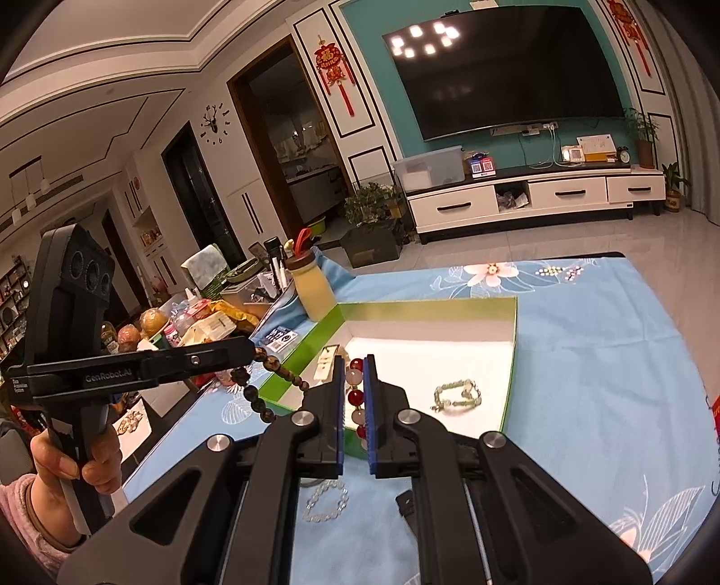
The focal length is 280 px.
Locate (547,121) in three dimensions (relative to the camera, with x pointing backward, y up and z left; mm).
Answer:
(-1304, 1197, -1338)

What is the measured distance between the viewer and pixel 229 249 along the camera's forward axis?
3.510 m

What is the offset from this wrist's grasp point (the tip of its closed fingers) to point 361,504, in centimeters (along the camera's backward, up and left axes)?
(-8.4, -17.0, -0.4)

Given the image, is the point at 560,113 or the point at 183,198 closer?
the point at 560,113

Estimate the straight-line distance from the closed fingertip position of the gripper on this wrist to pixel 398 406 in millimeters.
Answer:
43

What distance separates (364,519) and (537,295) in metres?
0.405

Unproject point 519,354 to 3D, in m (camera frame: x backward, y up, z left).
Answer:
(-0.305, -0.079, -0.210)

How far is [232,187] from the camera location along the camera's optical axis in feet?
8.989

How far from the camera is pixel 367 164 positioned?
6.798 ft

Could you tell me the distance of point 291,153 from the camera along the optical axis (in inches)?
153.28

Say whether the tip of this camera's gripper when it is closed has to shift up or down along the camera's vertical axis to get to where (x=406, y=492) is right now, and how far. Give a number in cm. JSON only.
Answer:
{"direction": "down", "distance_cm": 13.5}

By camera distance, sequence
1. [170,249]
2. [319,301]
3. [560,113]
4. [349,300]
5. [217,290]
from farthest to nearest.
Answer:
[170,249]
[560,113]
[217,290]
[349,300]
[319,301]

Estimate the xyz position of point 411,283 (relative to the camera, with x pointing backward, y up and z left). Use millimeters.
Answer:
(-572, 20, -117)

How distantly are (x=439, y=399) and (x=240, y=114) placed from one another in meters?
3.005

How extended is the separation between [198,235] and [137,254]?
130.0 cm

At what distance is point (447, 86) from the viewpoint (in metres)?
1.478

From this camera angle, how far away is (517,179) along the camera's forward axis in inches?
56.52

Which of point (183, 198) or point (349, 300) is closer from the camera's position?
point (349, 300)

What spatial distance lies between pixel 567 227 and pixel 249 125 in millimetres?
2940

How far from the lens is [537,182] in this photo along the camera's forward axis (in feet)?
4.536

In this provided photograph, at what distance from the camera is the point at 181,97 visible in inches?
88.24

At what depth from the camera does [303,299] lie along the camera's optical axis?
1.854ft

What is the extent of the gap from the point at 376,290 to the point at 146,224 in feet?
14.308

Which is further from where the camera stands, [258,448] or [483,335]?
[483,335]

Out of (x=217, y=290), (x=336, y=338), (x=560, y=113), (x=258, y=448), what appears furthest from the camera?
(x=560, y=113)

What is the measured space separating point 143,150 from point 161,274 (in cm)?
194.6

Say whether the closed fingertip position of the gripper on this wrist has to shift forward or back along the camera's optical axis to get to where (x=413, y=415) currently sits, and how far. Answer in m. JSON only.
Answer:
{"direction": "back", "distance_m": 0.050}
